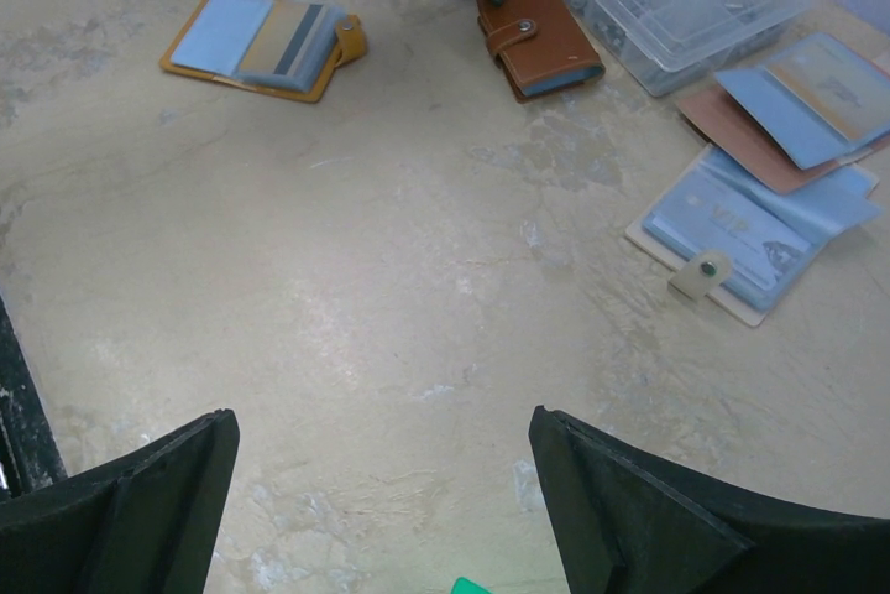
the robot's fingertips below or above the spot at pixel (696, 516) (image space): above
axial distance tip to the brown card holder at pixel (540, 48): 366mm
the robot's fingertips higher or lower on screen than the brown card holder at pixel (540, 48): lower
